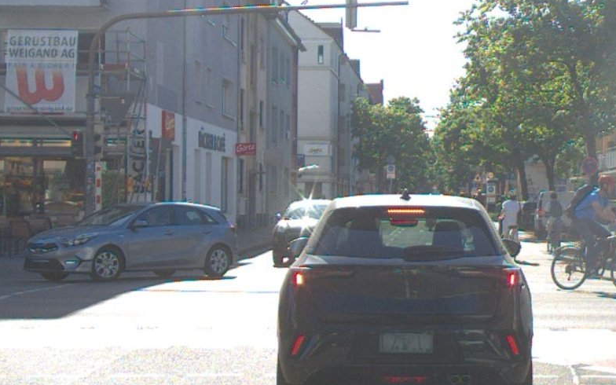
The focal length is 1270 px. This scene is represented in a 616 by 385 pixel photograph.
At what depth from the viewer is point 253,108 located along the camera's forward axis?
189 feet

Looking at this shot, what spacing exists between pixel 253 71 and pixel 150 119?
73.5 feet

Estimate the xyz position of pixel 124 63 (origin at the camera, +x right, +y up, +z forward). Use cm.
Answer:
(-503, 340, 3588)

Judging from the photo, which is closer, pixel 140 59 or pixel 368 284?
pixel 368 284

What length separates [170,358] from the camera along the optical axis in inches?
490

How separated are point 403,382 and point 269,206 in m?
54.4

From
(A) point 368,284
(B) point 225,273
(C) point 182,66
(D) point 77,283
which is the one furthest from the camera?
(C) point 182,66

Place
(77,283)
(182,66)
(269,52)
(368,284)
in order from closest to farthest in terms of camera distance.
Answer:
(368,284)
(77,283)
(182,66)
(269,52)

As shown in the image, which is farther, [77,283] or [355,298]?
[77,283]

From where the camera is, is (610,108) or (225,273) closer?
(225,273)

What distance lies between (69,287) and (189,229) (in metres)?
3.75

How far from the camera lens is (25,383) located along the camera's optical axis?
436 inches

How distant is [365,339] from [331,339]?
24 centimetres

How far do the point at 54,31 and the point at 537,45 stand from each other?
55.3ft

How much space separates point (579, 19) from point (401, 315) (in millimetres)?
34108

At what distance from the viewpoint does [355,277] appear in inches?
326

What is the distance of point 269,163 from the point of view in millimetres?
59777

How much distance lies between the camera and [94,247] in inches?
922

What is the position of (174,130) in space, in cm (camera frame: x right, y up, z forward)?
(-399, 179, 3883)

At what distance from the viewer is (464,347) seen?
8.20m

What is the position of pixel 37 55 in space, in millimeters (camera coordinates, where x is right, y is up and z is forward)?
(-6905, 3358, 33621)

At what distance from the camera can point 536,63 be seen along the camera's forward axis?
4741 centimetres

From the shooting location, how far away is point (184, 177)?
40.6 metres
